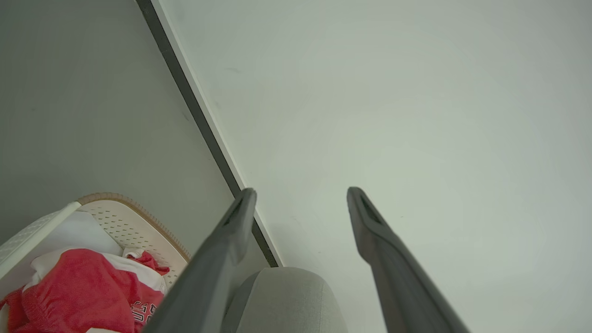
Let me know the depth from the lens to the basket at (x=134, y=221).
37.8 centimeters.
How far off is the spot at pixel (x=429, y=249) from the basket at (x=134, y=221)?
92.6 centimeters.
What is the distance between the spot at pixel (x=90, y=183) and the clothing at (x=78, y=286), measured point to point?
23.3 centimeters.
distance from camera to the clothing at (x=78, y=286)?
27.8 centimeters.
